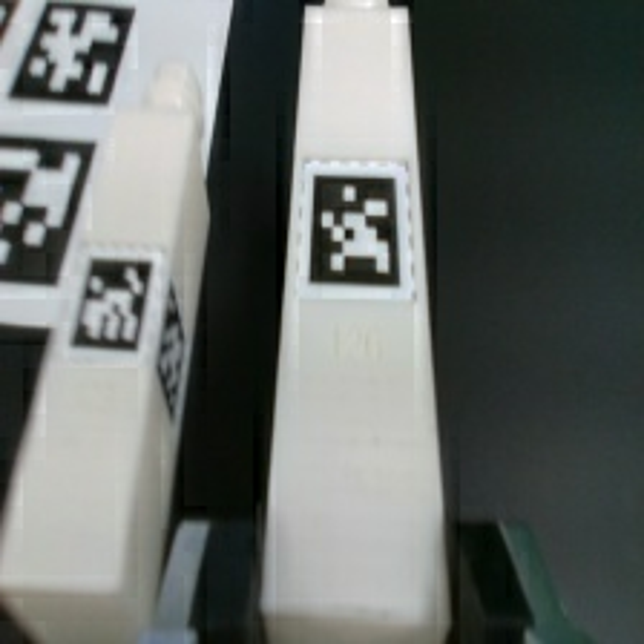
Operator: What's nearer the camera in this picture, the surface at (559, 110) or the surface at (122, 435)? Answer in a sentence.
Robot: That would be the surface at (122, 435).
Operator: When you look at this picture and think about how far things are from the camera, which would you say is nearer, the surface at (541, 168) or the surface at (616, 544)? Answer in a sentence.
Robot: The nearer one is the surface at (616, 544).
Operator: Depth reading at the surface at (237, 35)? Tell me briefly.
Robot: 23.7 cm.
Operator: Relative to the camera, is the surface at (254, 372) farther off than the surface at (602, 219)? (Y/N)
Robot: N.
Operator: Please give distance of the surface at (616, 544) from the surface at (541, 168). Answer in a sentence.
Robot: I get 10.1 cm.
